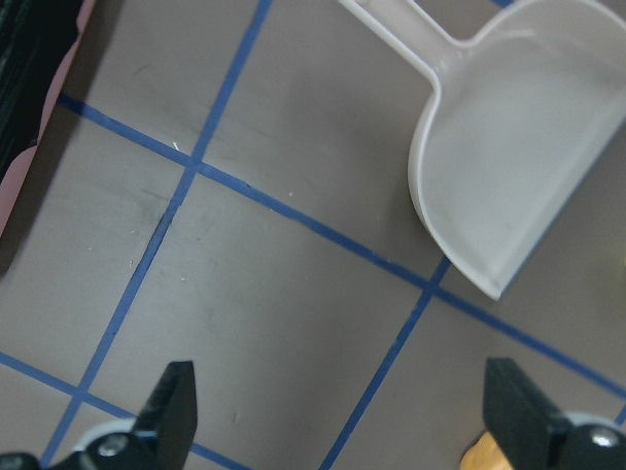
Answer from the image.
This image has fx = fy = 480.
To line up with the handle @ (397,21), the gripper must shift right.
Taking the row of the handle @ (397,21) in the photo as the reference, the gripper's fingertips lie below it.
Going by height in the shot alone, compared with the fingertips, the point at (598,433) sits lower.
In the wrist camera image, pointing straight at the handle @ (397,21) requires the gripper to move up.
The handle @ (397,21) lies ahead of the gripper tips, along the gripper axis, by 20.7 cm.
